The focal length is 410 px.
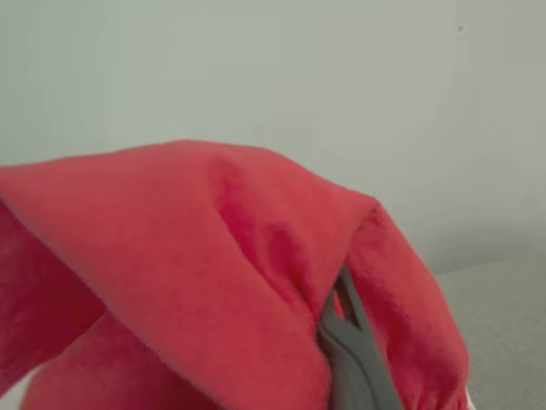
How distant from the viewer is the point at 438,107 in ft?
1.58

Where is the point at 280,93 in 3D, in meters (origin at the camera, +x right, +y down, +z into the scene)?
(0.008, -0.109, 0.414)

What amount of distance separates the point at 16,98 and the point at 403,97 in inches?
14.55

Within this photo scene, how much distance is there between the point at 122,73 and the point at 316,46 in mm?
177

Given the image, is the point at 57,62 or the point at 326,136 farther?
the point at 326,136

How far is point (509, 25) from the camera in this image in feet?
1.50

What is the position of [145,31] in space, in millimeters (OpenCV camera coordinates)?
(-103, -141, 355)

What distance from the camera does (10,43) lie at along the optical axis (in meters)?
0.33

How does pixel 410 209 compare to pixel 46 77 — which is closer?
pixel 46 77

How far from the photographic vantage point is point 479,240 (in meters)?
0.64

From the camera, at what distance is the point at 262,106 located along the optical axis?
1.360 ft

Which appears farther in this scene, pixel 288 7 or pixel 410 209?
pixel 410 209

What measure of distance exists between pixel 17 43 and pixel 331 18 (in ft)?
0.85

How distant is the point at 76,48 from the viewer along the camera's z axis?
1.136 ft

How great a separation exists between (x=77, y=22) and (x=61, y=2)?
0.02 meters

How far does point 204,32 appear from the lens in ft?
1.21

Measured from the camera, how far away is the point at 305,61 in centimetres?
40.7

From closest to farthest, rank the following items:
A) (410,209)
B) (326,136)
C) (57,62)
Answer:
(57,62) < (326,136) < (410,209)

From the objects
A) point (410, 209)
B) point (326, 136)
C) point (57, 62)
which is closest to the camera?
point (57, 62)

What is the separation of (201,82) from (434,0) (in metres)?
0.25

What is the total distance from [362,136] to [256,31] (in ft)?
0.54

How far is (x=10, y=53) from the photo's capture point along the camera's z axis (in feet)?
1.09

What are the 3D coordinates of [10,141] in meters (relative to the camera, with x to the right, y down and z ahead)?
(-0.216, -0.052, 0.361)
